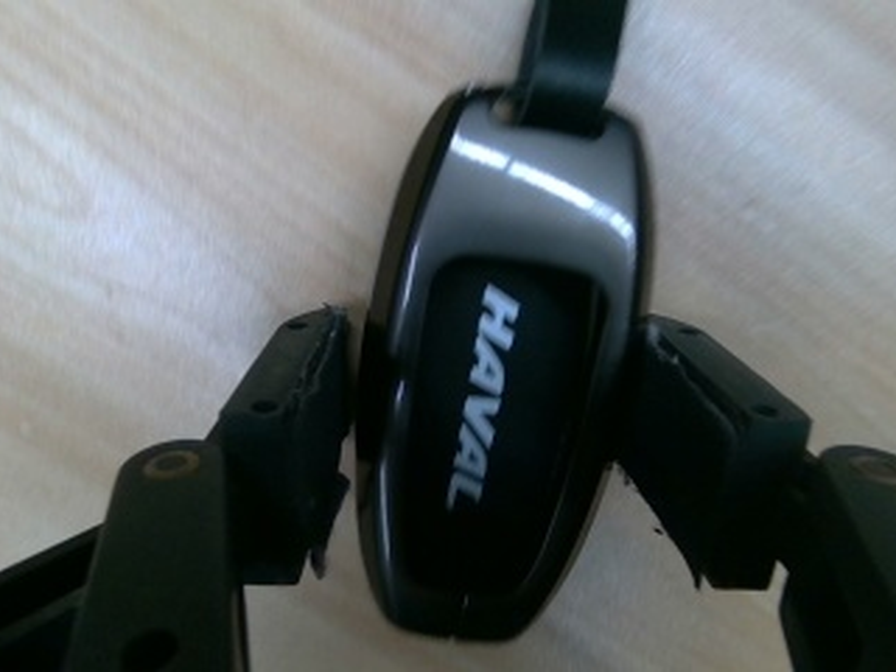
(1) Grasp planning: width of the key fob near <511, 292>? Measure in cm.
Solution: 4 centimetres
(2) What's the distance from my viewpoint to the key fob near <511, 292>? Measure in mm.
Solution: 79 millimetres
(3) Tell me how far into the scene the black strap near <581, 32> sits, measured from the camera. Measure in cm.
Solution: 8 centimetres
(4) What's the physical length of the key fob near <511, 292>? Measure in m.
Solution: 0.07 metres
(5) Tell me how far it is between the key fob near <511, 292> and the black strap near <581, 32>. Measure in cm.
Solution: 3 centimetres
